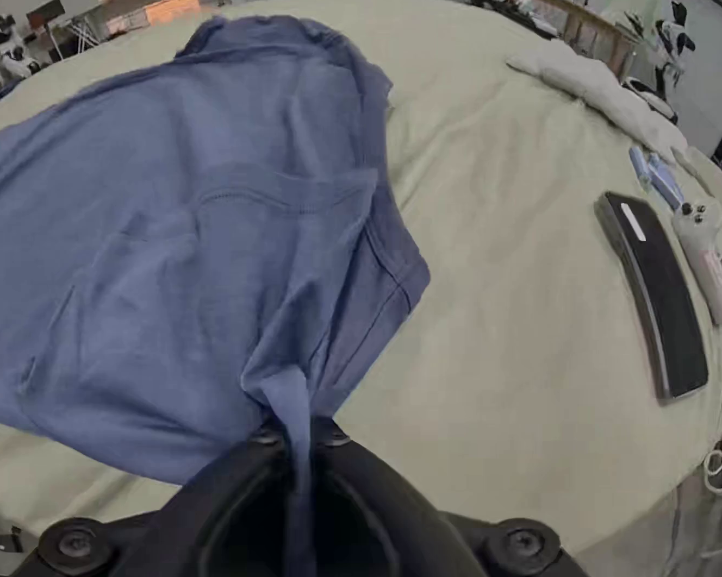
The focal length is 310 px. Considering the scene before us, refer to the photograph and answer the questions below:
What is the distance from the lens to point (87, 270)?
18.3cm

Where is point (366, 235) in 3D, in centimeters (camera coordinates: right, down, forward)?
(0.5, -3.7, 21.7)

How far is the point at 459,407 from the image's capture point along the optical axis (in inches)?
5.43

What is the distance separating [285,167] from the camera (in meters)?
0.243

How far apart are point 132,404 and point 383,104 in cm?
28.6

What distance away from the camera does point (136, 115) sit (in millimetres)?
228

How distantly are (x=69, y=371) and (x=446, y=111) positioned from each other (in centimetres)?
36.9

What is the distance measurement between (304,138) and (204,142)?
0.337 feet

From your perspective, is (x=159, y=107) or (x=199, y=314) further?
(x=159, y=107)

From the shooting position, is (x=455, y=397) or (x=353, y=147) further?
(x=353, y=147)

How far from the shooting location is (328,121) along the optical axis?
0.778ft

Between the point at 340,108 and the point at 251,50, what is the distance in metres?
0.185

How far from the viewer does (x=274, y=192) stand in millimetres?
227

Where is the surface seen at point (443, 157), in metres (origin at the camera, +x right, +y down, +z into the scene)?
(0.062, -0.093, 0.207)

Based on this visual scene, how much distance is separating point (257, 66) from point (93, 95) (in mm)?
254

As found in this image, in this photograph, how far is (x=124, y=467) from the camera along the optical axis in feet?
0.445

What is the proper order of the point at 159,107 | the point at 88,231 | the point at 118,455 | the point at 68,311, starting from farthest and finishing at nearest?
the point at 159,107, the point at 88,231, the point at 68,311, the point at 118,455

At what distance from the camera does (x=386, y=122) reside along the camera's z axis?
0.228 meters

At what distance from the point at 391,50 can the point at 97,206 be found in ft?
1.277

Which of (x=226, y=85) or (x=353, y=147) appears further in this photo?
(x=226, y=85)

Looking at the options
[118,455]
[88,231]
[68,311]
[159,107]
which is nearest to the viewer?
[118,455]

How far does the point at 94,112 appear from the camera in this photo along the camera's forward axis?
0.775ft

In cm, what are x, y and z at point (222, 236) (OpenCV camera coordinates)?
(-10.0, -3.9, 20.7)
